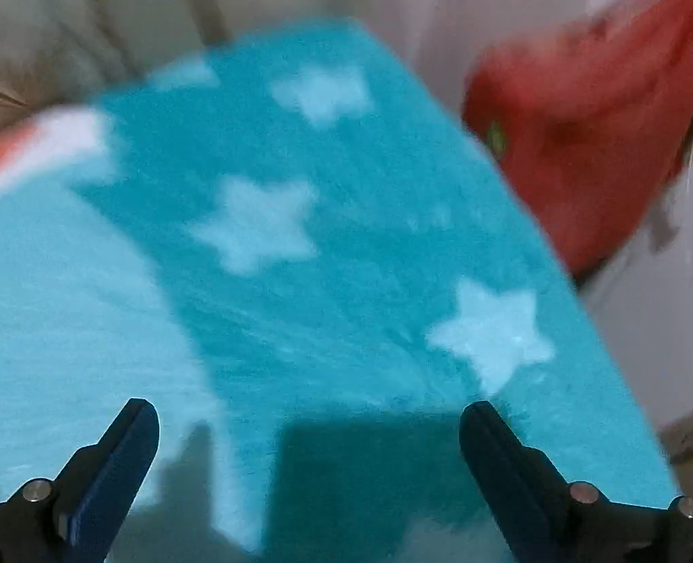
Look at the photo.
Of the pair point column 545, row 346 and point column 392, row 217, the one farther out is point column 392, row 217.
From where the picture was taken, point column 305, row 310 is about 161 mm away.
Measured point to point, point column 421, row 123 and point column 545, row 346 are 145 mm apart.
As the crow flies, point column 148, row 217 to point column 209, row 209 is 30 mm.
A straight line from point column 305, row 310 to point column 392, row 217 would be 62 mm long.
